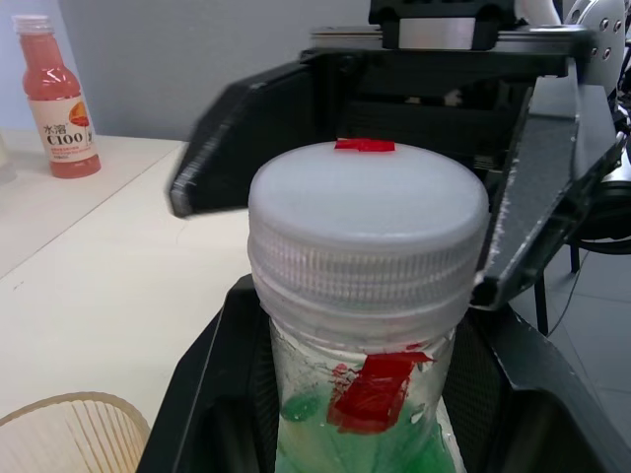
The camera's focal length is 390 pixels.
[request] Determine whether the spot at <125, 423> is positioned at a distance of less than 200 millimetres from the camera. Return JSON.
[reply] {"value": true}
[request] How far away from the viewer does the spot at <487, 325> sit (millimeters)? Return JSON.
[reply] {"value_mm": 62}
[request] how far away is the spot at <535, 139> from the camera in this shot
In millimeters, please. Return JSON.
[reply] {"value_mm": 68}
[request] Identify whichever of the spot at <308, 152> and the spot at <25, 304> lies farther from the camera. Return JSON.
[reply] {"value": "spot at <25, 304>"}
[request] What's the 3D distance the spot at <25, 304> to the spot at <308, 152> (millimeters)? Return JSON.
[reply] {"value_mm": 346}
